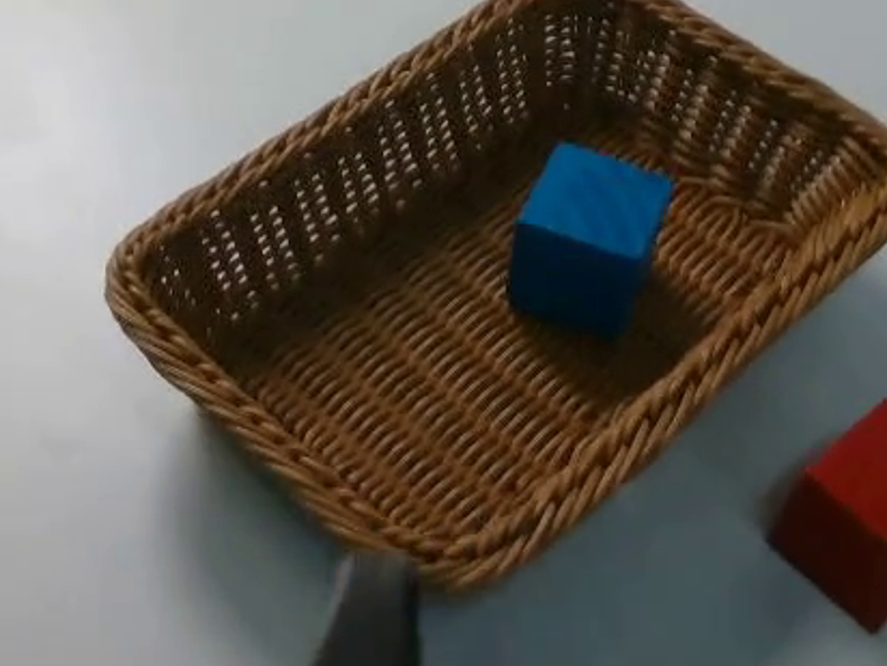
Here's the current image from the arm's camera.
In the sentence 'the wicker basket @ 319,292 is ___ than the red cube @ 873,518', which word makes the sentence true, smaller or bigger?
=> bigger
Held up at the same distance, which would hide a smaller area of the wall behind it, the red cube @ 873,518 or the wicker basket @ 319,292?
=> the red cube
Which direction, right or left, is a sideways-moving arm going if it passes over the red cube @ 873,518 before the blue cube @ 590,216?
=> left
An instruction says 'move ___ from the blue cube @ 590,216 to reach the red cube @ 873,518' in the camera's view. Which word would make it wrong, left or right?
=> left
